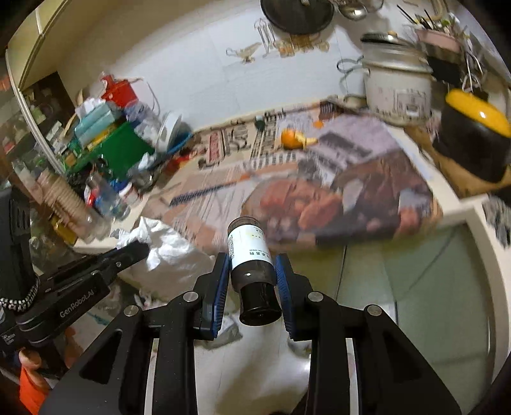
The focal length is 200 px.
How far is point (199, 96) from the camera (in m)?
0.671
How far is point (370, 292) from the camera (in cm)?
56.7
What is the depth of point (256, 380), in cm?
70.0
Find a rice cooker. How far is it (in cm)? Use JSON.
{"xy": [394, 104], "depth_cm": 38.0}
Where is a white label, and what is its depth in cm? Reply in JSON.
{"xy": [247, 242], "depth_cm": 12.2}
